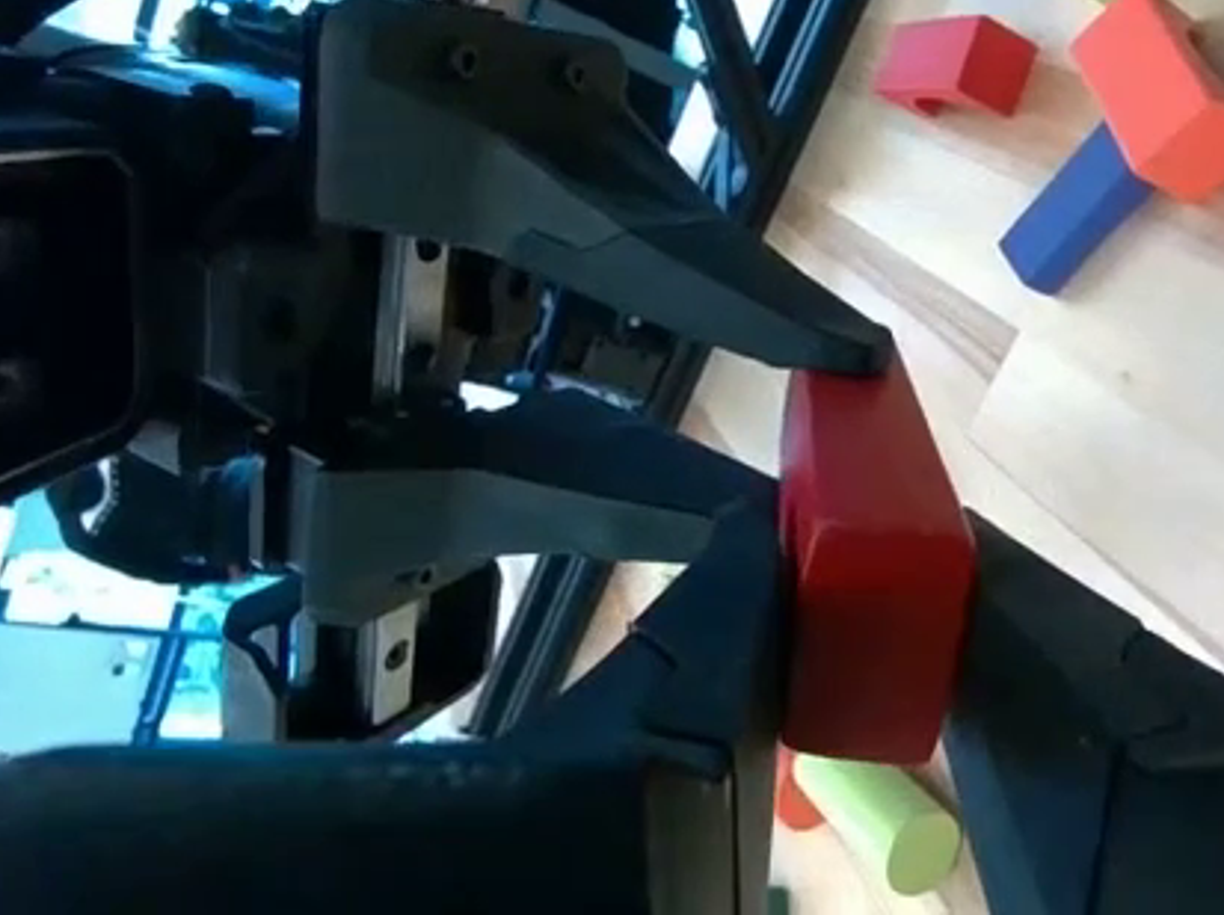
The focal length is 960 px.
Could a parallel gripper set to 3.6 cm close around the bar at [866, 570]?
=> yes
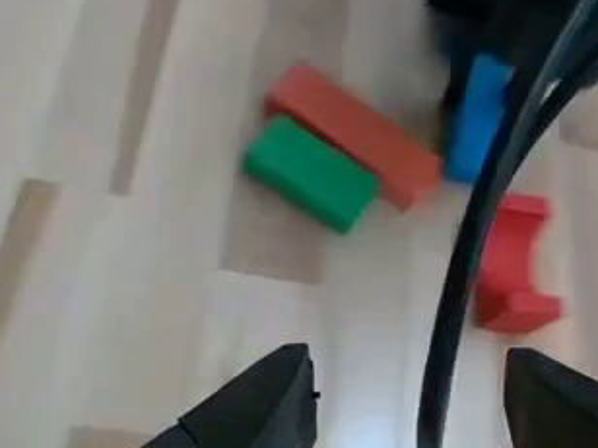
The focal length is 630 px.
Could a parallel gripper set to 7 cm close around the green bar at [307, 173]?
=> yes
